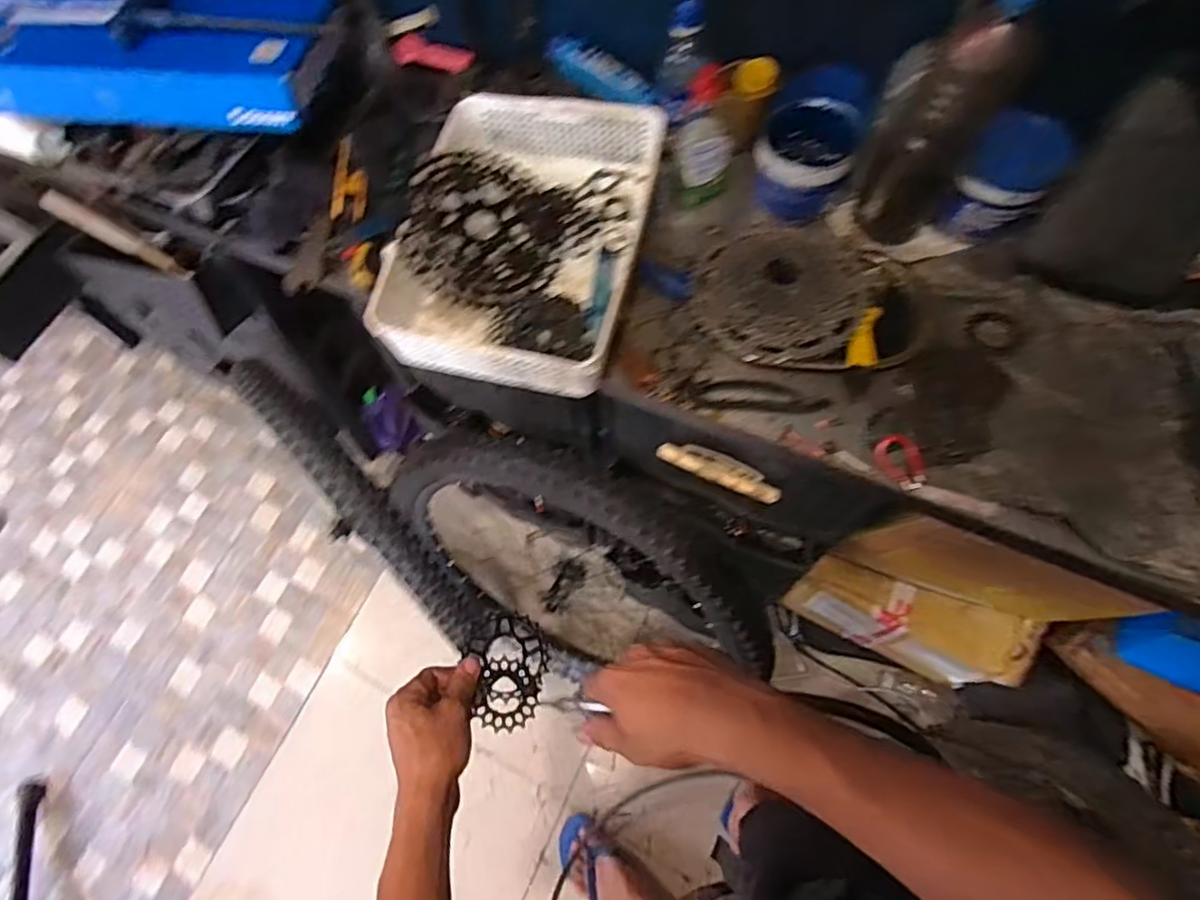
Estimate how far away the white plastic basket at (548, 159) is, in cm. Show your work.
Opposite edges: (549, 96), (477, 381)
True size: about 32.8 cm
Size in pixels = sqrt((549 - 477)^2 + (381 - 96)^2) = 294 px
Focal length: about 630 px
Distance from the camera = focal length * true size / size in pixels = 630 * 32.8 / 294 = 70.3 cm
